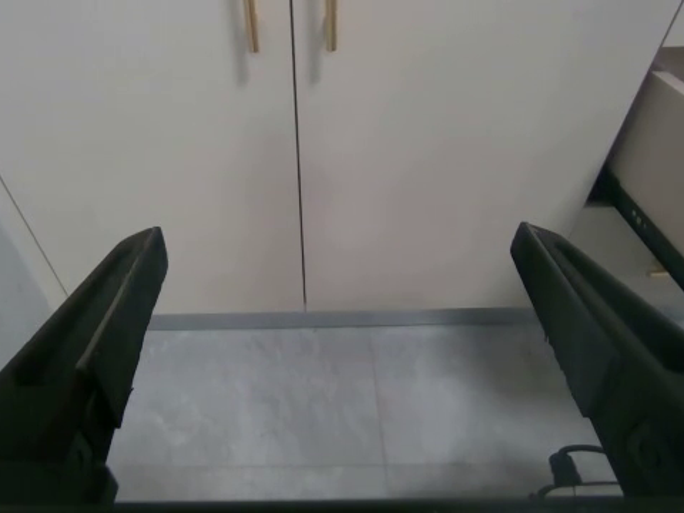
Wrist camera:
**Question:** Could you estimate how far the double cabinet doors at (x=302, y=143) is from the camera? Report lengths in centimeters. Leave out the unit.
**Answer:** 61.3

